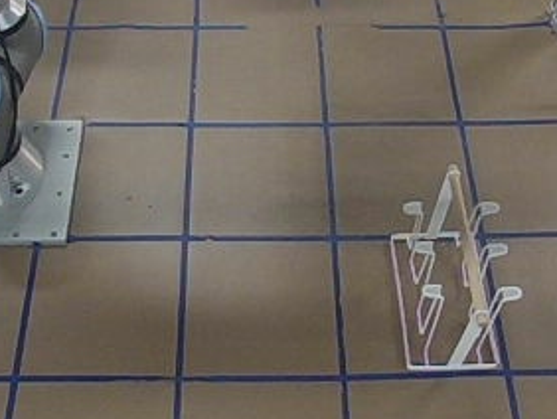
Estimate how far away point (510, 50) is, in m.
1.385
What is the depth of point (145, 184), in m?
1.230
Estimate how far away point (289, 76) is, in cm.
135.5
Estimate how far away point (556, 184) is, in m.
1.225
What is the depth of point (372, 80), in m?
1.348
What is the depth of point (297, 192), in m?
1.226
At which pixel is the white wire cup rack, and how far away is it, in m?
(443, 271), 1.147 m
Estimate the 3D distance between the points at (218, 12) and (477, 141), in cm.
57.2
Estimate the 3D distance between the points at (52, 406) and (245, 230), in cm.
40.8
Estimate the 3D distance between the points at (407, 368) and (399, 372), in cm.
1.3
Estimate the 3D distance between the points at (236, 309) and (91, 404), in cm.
25.5
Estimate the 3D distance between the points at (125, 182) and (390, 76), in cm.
53.1
